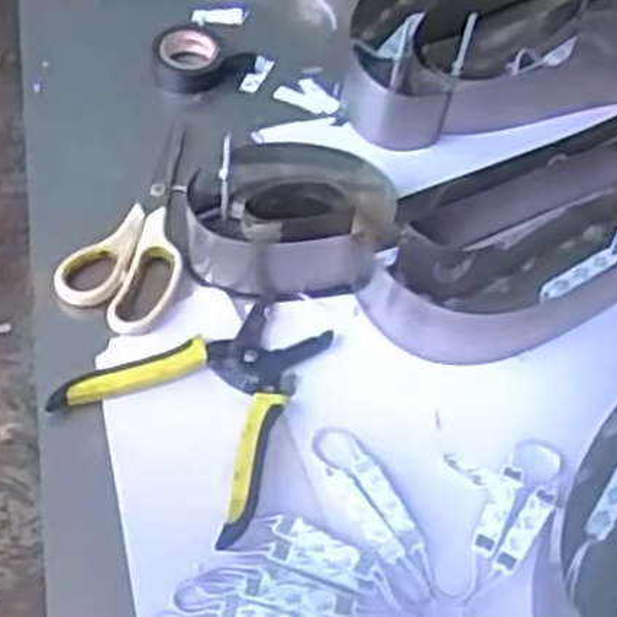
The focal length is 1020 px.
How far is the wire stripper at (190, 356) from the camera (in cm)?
59.7
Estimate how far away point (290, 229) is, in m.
0.638
